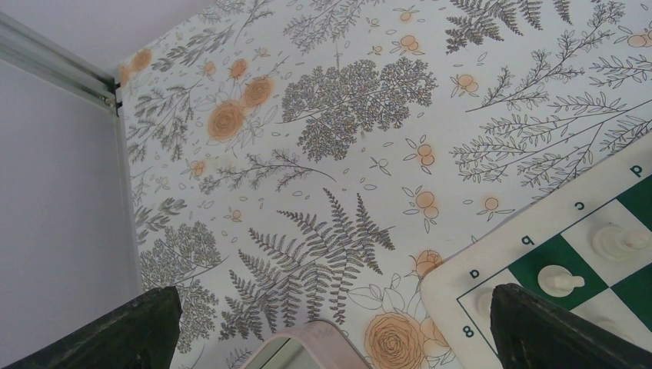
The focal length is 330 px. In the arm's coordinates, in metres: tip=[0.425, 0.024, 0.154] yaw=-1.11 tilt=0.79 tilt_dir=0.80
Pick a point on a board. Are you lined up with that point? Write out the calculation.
Board: pixel (544, 238)
Spot straight below the gripper: (403, 292)
Offset right in the picture ≈ 0.088 m
Offset up in the picture ≈ 0.031 m
Picture right, in the arm's axes = (cos(yaw), sin(yaw)) = (cos(-1.11), sin(-1.11)) = (0.445, -0.896)
Picture up, in the arm's axes = (-sin(yaw), cos(yaw)) = (0.896, 0.445)
Move = offset right × picture right + offset up × picture up = 0.088 × (0.445, -0.896) + 0.031 × (0.896, 0.445) = (0.067, -0.065) m
New position = tip + move = (0.425, 0.024) + (0.067, -0.065) = (0.492, -0.041) m
Length of the move = √(0.067² + (-0.065)²) = 0.093 m
Lined up (within 0.02 m)? 0.093 ≥ 0.02, so no
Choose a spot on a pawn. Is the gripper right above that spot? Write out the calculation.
Pawn: pixel (619, 242)
Spot straight below the gripper: (403, 292)
Offset right in the picture ≈ 0.125 m
Offset up in the picture ≈ 0.026 m
Picture right, in the arm's axes = (cos(yaw), sin(yaw)) = (cos(-1.11), sin(-1.11)) = (0.445, -0.896)
Picture up, in the arm's axes = (-sin(yaw), cos(yaw)) = (0.896, 0.445)
Move = offset right × picture right + offset up × picture up = 0.125 × (0.445, -0.896) + 0.026 × (0.896, 0.445) = (0.079, -0.100) m
New position = tip + move = (0.425, 0.024) + (0.079, -0.100) = (0.504, -0.076) m
Length of the move = √(0.079² + (-0.100)²) = 0.127 m
Lined up (within 0.02 m)? 0.127 ≥ 0.02, so no
